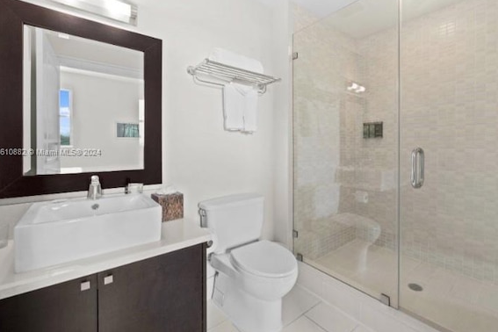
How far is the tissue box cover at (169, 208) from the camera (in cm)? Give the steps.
Endpoints: (151, 196), (184, 196)
Real size ≈ 19.7 cm
Size in pixels = 184 - 151 = 33 px
Focal length ≈ 250 px
Depth = focal length · real size / size in pixels = 250 · 19.7 / 33 = 149.2 cm
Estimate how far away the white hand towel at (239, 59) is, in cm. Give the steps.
Endpoints: (210, 53), (264, 70)
Real size ≈ 40.7 cm
Size in pixels = √((264 - 210)² + (70 - 53)²) = 57 px
Depth = focal length · real size / size in pixels = 250 · 40.7 / 57 = 178.5 cm
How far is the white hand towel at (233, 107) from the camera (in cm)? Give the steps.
Endpoints: (233, 83), (233, 131)
Real size ≈ 36.0 cm
Size in pixels = 131 - 83 = 48 px
Depth = focal length · real size / size in pixels = 250 · 36.0 / 48 = 187.5 cm
